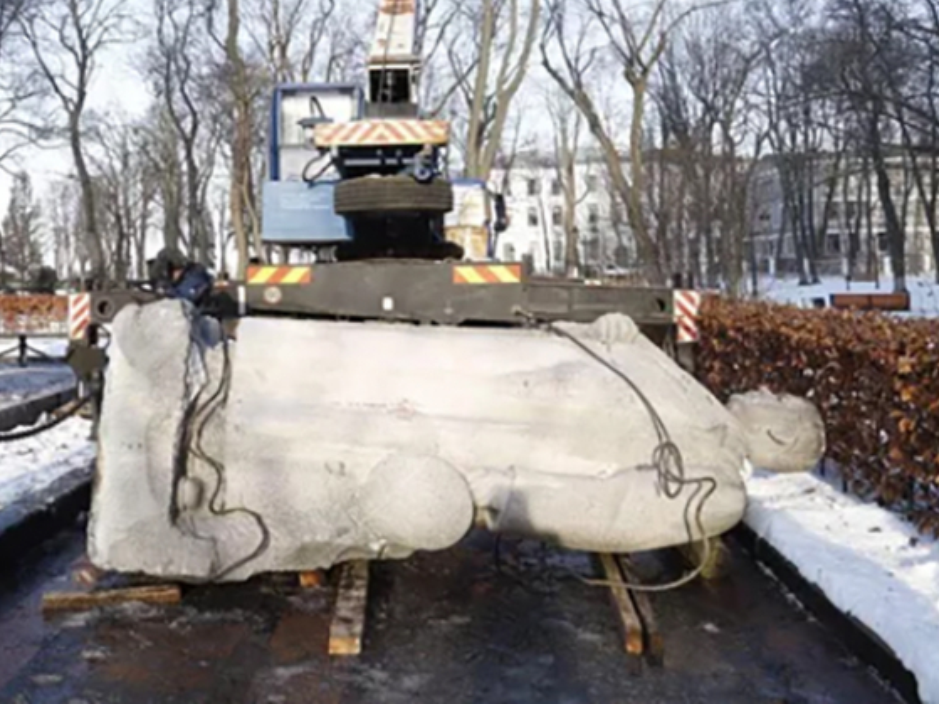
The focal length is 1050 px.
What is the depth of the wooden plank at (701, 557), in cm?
539.1
